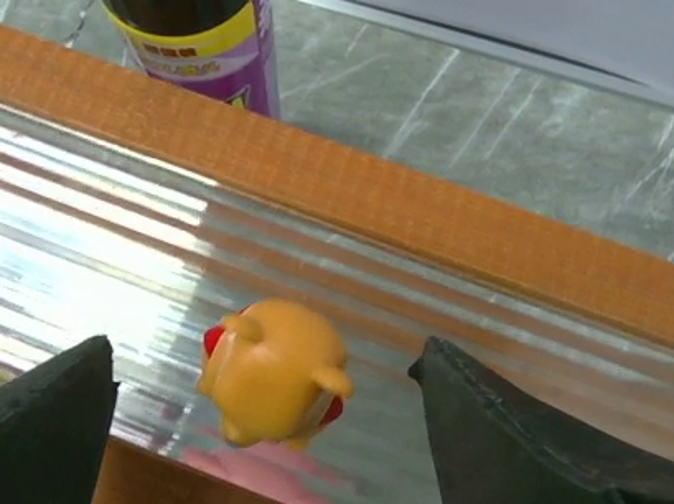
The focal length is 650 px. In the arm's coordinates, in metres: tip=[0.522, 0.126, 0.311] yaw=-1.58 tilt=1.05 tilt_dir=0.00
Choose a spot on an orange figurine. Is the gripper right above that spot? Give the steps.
Orange figurine: at (279, 384)
Going straight down, the gripper lands at: (266, 353)
Error right in the image ≈ 0.005 m
Error up in the image ≈ -0.007 m
Image right, in the arm's axes = (cos(yaw), sin(yaw)) = (cos(-1.58), sin(-1.58)) = (-0.009, -1.000)
Image up, in the arm's axes = (-sin(yaw), cos(yaw)) = (1.000, -0.009)
Move = error right × image right + error up × image up = 0.005 × (-0.009, -1.000) + (-0.007) × (1.000, -0.009) = (-0.007, -0.005) m
Goal = tip + move = (0.522, 0.126) + (-0.007, -0.005) = (0.515, 0.121) m
Distance to move = √((-0.007)² + (-0.005)²) = 0.009 m
Lined up (within 0.02 m)? 0.009 < 0.02, so yes
